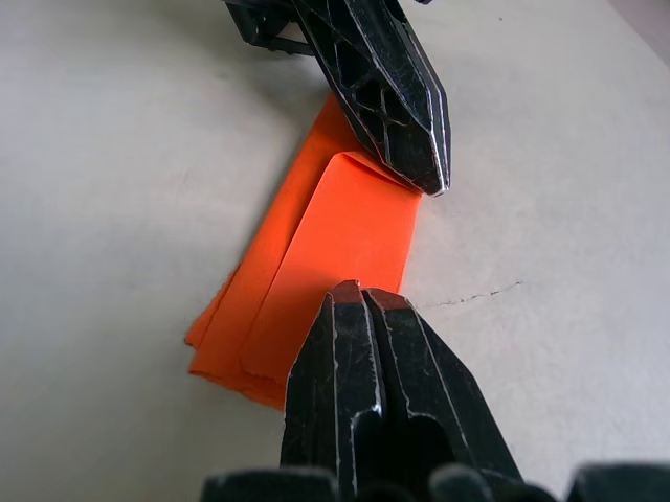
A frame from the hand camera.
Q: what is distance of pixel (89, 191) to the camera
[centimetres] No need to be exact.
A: About 11 cm
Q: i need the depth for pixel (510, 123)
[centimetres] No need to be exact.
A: About 17 cm
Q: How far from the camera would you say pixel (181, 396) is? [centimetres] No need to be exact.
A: About 9 cm
